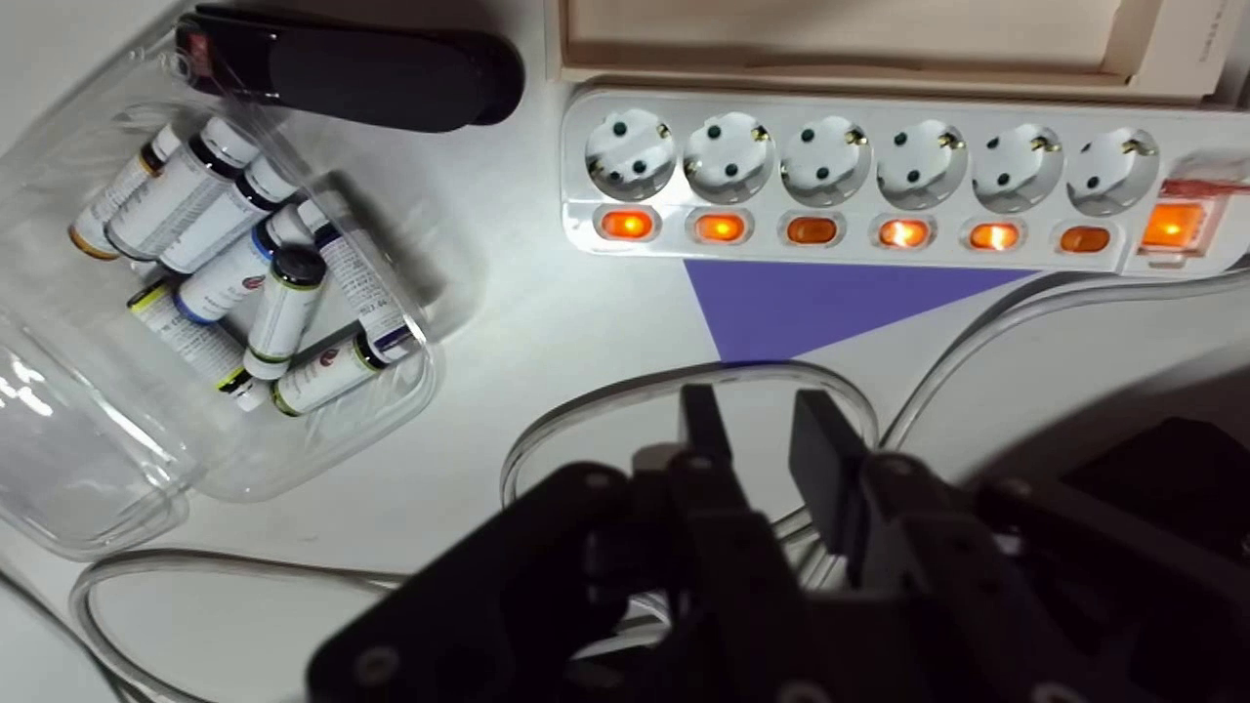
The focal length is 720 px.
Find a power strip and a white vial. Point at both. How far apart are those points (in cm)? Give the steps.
Power strip: at (748, 177), depth ≈ 32.7 cm
White vial: at (145, 167), depth ≈ 32.2 cm
Difference in the image plane ≈ 27.2 cm
Depth difference = 32.7 − 32.2 = 0.5 cm
Straight-line distance = √(difference in the image plane² + depth difference²) = √(27.2² + 0.5²) = 27.2 cm
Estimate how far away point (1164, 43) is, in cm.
30.1
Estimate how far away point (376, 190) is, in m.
0.352
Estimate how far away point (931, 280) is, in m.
0.373
